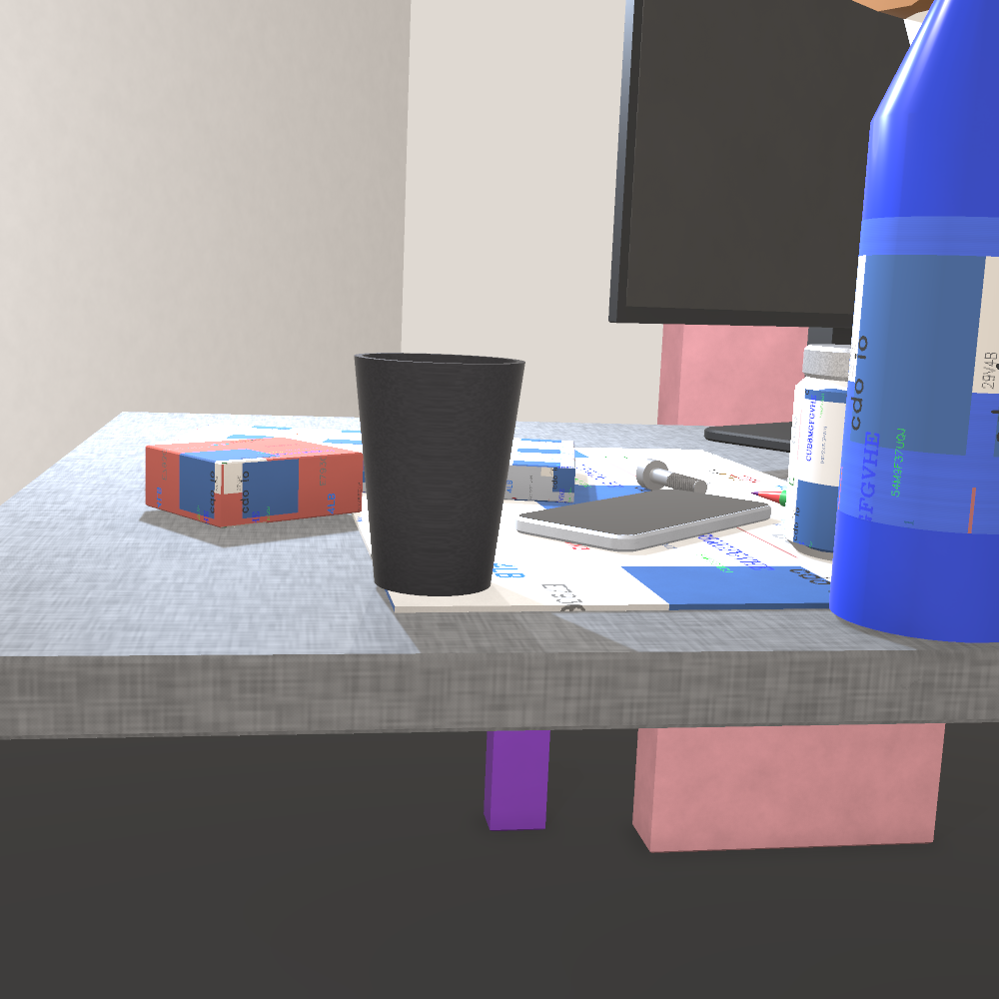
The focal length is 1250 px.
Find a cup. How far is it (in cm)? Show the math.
Pixel: (436, 466)
Edges: (365, 472), (506, 477)
Apparent size = sqrt((506 - 365)^2 + (477 - 472)^2) = 141 px
Actual size: about 5.5 cm
Depth = focal length * actual size / apparent size = 1250 * 5.5 / 141 = 48.8 cm
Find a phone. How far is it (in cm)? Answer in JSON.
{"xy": [641, 519], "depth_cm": 62.8}
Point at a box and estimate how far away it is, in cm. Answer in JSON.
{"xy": [253, 481], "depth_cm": 61.3}
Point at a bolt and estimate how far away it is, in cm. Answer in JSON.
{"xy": [661, 478], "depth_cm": 76.4}
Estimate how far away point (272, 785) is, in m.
2.278
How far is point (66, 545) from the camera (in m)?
0.563
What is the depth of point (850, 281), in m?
1.072
